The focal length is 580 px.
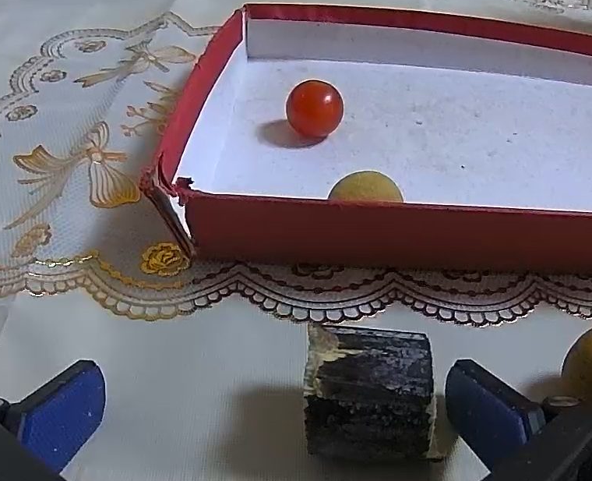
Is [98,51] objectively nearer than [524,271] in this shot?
No

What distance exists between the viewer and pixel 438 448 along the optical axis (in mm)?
136

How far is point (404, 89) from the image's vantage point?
0.31 metres

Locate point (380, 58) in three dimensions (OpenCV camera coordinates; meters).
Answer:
(0.051, -0.108, 0.335)

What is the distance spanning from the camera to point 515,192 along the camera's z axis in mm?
240

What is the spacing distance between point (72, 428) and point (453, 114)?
0.24 metres

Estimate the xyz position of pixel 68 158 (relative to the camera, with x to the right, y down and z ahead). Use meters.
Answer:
(-0.104, -0.037, 0.253)

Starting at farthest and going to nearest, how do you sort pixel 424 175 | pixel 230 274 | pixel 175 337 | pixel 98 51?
pixel 98 51 > pixel 424 175 > pixel 230 274 > pixel 175 337

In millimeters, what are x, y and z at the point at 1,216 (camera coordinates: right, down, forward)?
(-120, -10, 218)

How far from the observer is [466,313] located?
0.19m

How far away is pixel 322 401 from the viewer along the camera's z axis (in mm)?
122

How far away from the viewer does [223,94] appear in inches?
10.95

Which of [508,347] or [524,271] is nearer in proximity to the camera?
[508,347]

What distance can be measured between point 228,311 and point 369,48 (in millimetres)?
211

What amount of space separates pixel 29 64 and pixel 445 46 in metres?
0.27

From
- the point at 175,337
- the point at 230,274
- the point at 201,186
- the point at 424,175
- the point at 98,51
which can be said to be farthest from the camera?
the point at 98,51

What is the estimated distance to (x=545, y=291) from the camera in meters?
0.19

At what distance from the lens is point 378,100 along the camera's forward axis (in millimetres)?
300

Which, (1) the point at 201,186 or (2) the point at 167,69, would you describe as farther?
(2) the point at 167,69

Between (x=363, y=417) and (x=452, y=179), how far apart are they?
0.15 metres

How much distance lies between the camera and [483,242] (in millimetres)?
183

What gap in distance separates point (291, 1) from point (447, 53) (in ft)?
0.57

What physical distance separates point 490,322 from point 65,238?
15.2 cm
